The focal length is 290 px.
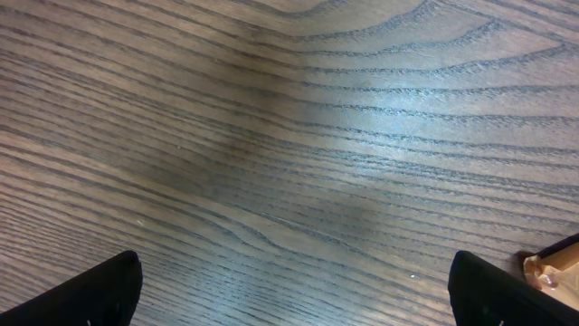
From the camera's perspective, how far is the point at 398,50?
0.138 meters

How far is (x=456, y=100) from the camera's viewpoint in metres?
0.139

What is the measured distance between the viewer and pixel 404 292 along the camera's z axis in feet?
0.508

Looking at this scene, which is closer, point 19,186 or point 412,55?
point 412,55

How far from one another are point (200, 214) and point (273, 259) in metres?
0.046

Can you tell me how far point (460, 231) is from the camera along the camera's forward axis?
0.487 feet

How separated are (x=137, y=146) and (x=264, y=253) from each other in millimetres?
87

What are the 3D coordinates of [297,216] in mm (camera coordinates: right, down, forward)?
(4, 27, 152)

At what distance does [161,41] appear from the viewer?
14.3cm

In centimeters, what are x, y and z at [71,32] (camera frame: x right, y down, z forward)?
(-10.9, -6.6, 14.5)

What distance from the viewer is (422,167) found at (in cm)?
14.5

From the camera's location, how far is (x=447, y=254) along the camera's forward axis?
15.1 cm

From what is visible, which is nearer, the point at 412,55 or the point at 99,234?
the point at 412,55

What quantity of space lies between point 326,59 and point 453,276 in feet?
0.341

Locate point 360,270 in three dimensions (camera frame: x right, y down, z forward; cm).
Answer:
(3.7, 5.6, 15.4)

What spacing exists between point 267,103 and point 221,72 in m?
0.027

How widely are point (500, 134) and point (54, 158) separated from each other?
0.228 m

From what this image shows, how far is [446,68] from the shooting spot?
13.7 cm

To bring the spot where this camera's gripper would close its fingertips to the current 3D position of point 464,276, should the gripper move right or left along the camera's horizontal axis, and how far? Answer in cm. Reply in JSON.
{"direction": "right", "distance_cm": 5.2}

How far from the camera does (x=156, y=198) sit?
15.5 cm

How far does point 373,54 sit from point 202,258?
136mm

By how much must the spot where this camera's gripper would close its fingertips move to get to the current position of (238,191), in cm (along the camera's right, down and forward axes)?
(-2.6, -1.9, 5.7)

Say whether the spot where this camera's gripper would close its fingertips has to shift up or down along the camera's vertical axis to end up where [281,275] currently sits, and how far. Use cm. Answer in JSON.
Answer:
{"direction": "down", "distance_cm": 2.6}

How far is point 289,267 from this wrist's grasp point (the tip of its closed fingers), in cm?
6.5
